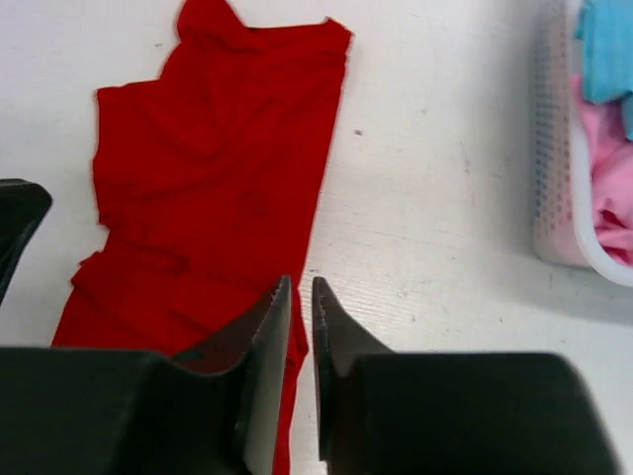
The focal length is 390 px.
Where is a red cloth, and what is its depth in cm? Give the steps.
Pixel: (212, 155)
Edges: (100, 214), (307, 246)
Size in the image = sqrt((307 - 100)^2 + (246 - 214)^2) = 209 px
Physical size: about 17.3 cm
Distance = focal length * physical size / size in the image = 390 * 17.3 / 209 = 32.3 cm
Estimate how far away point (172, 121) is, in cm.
33.7
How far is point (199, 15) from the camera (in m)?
0.36
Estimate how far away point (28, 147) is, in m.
0.33
